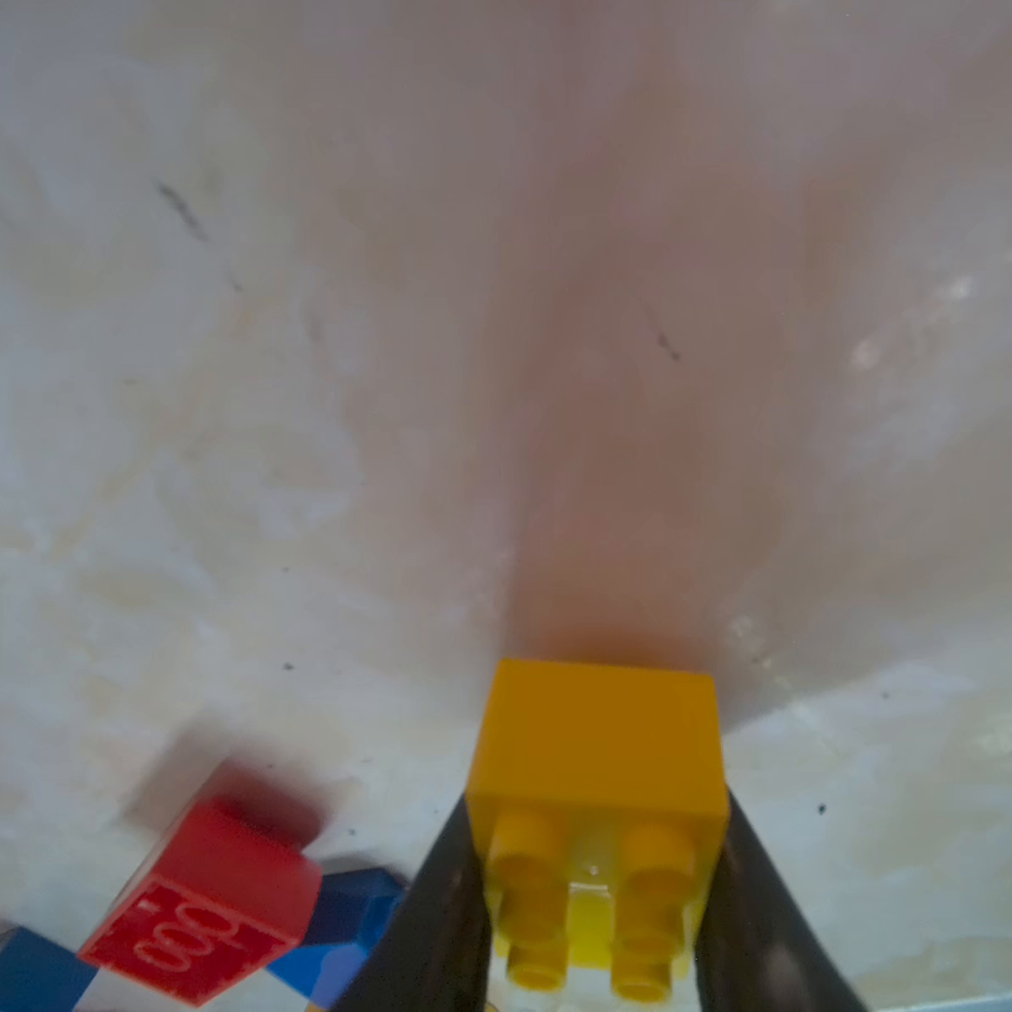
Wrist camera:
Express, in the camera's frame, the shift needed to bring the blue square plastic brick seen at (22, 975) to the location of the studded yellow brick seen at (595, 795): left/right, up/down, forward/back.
7.8 inches right; 4.9 inches up; 5.1 inches back

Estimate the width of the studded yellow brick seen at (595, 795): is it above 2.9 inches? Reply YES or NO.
NO

